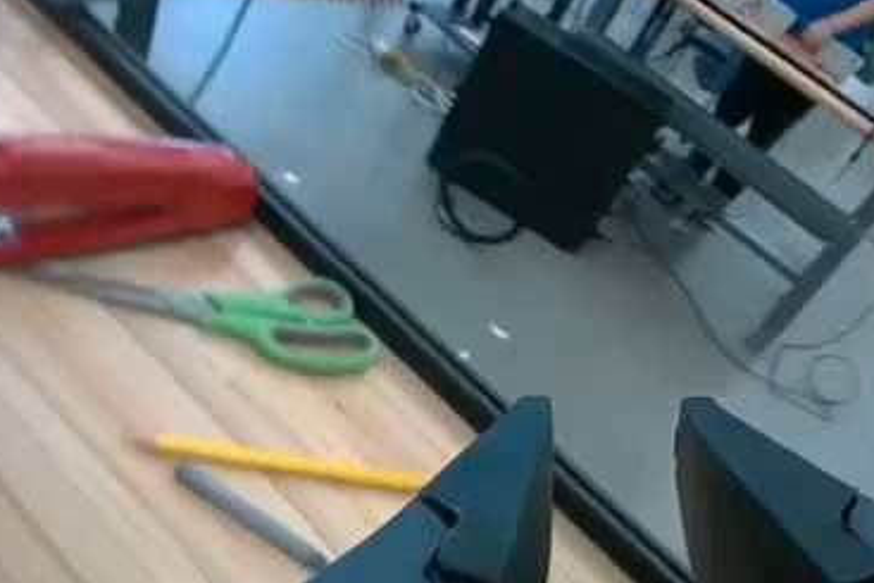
If the slim grey pen located at 251,510 were nudged slightly to the right from the camera's view, would the slim grey pen located at 251,510 and the big red bar-shaped stapler located at 91,198 end up further apart or closer together?
Further apart

Imagine looking back at the camera from the far side of the scene. Would the slim grey pen located at 251,510 be on your left or right compared to the big red bar-shaped stapler located at 91,198?
Left

With image rows numbered from the top starting at zero, is the row number of the slim grey pen located at 251,510 smaller than that of the big red bar-shaped stapler located at 91,198?
No

